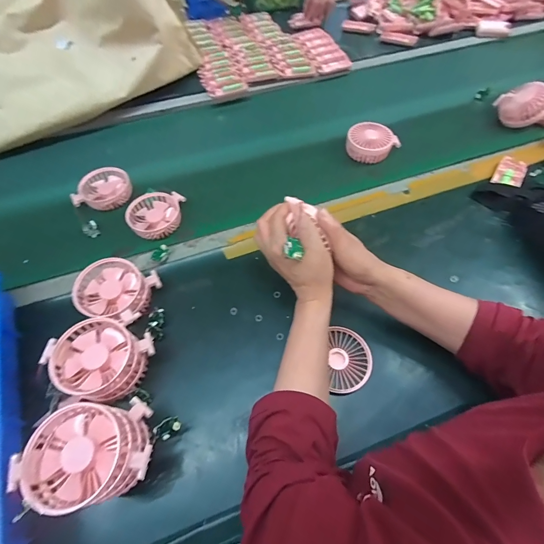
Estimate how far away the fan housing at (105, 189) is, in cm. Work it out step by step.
Edge pixels: (70, 194), (132, 194)
Actual span: about 11.8 cm
Span in the image = 132 - 70 = 62 px
Focal length: about 320 px
Depth = focal length * actual span / span in the image = 320 * 11.8 / 62 = 60.9 cm
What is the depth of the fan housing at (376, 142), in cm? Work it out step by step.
Edge pixels: (345, 143), (401, 143)
Actual span: about 11.2 cm
Span in the image = 401 - 345 = 56 px
Depth = focal length * actual span / span in the image = 320 * 11.2 / 56 = 64.0 cm
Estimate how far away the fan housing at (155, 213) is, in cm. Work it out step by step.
Edge pixels: (124, 215), (181, 215)
Actual span: about 10.2 cm
Span in the image = 181 - 124 = 57 px
Depth = focal length * actual span / span in the image = 320 * 10.2 / 57 = 57.3 cm
